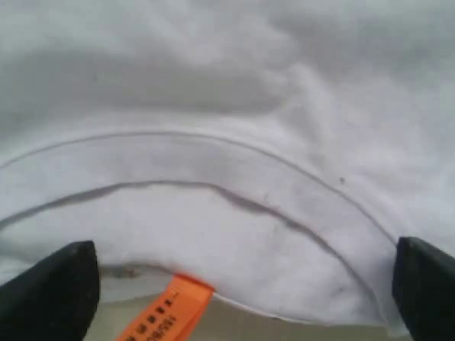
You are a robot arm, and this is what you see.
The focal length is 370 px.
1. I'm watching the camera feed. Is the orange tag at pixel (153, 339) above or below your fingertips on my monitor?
Below.
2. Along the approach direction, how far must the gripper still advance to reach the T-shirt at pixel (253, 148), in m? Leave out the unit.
0.028
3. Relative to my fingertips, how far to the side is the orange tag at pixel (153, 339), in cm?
left 2.7
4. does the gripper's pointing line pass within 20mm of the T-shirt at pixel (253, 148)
No.
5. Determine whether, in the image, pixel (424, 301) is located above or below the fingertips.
Below.
